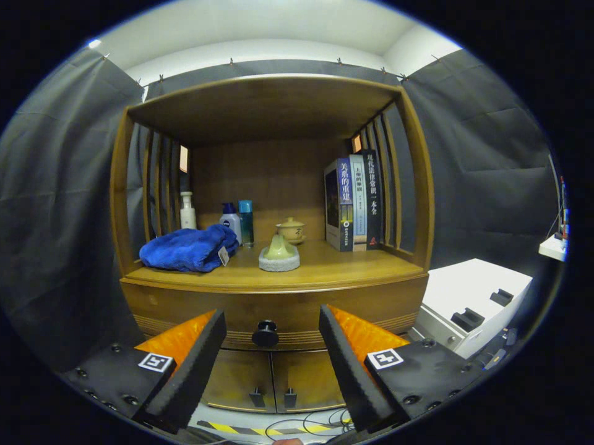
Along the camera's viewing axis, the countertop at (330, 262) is 40 centimeters out.
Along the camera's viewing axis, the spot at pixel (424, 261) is 31 centimeters out.
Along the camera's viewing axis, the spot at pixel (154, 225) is 41 centimeters out.
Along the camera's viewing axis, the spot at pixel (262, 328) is 25 centimeters out.
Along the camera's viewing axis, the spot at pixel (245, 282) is 30 centimeters out.
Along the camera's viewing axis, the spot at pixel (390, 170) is 44 centimeters out.
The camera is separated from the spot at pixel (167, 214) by 47 centimeters.
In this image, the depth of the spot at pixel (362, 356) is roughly 7 centimeters.
